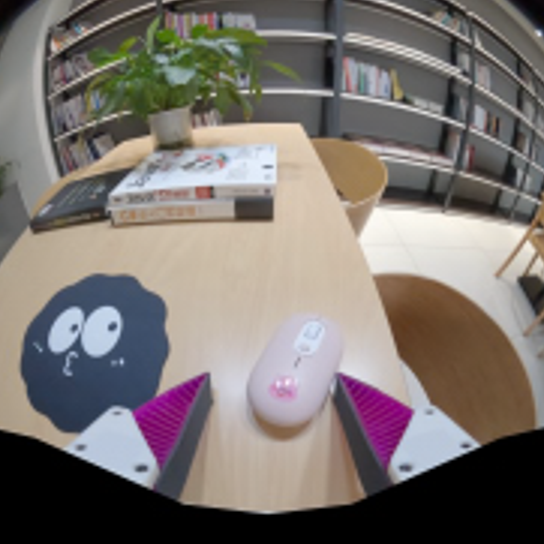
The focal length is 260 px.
Can you tell me which is farther away, the spot at [413, 124] or the spot at [232, 160]?
(A) the spot at [413, 124]
(B) the spot at [232, 160]
(A)
Depth estimate for the spot at [103, 455], please.
(A) 10.4 cm
(B) 5.9 cm
(B)
Say the depth of the spot at [377, 416].
(A) 10.4 cm
(B) 29.1 cm
(C) 17.4 cm
(A)
Estimate the camera's range to the spot at [160, 127].
(A) 48.3 cm
(B) 26.0 cm
(A)
